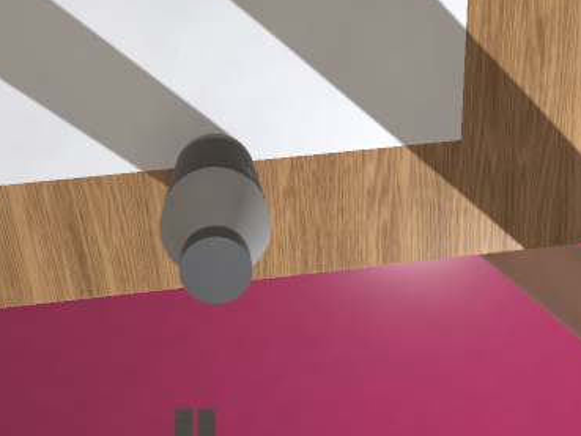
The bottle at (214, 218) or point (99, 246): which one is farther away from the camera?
point (99, 246)
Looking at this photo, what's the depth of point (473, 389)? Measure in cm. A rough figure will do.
approx. 149 cm
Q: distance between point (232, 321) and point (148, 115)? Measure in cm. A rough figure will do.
approx. 104 cm
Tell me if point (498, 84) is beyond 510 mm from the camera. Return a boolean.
false
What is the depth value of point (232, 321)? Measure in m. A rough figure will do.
approx. 1.33 m
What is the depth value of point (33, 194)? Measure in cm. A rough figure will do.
approx. 35 cm
